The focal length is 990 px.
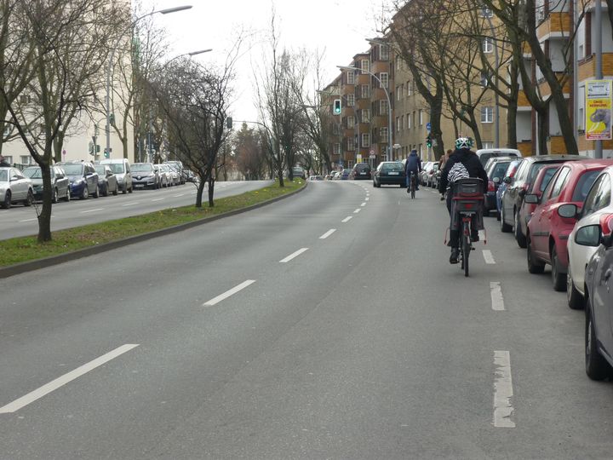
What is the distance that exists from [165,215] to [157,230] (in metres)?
5.45

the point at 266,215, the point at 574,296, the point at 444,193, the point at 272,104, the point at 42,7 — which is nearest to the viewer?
the point at 574,296

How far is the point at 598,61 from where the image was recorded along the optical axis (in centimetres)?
2600

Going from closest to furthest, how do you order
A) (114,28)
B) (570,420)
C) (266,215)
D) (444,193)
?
(570,420), (444,193), (266,215), (114,28)

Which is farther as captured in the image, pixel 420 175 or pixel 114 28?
pixel 420 175

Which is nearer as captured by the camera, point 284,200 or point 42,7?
point 42,7

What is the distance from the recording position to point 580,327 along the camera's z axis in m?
9.09

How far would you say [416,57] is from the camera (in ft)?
164

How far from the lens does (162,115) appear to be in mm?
57000

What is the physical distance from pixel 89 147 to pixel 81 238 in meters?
60.3

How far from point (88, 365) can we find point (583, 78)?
4038 centimetres

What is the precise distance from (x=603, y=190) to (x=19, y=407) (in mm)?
6283

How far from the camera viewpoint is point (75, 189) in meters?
43.8

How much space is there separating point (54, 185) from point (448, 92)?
1972cm

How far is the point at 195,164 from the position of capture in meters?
30.2

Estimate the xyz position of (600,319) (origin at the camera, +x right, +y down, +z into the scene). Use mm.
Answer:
(1861, 563, 6254)

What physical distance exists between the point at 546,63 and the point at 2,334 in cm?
2116

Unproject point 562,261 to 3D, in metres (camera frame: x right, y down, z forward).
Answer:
(2.98, 0.36, 11.53)

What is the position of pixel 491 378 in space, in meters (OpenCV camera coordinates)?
(1.28, 1.02, 6.82)

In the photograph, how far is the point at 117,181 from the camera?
5122cm

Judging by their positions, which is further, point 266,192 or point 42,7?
point 266,192

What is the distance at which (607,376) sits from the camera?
6707 mm

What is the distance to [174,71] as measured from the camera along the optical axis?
5269 cm
